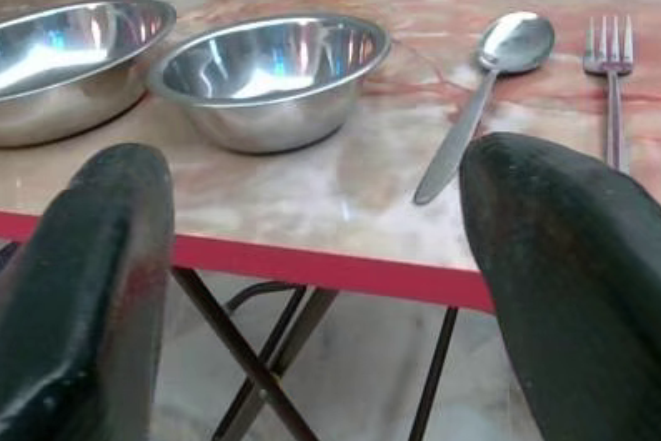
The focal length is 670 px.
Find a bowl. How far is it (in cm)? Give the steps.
Pixel: (280, 99)
Edges: (173, 101), (375, 68)
Size in pixels = sqrt((375 - 173)**2 + (101 - 68)**2) = 205 px
Real size ~ 9.2 cm
Distance = focal length * real size / size in pixels = 670 * 9.2 / 205 = 30.1 cm
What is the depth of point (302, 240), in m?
0.25
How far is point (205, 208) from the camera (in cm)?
28.6
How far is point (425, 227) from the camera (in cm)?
24.7
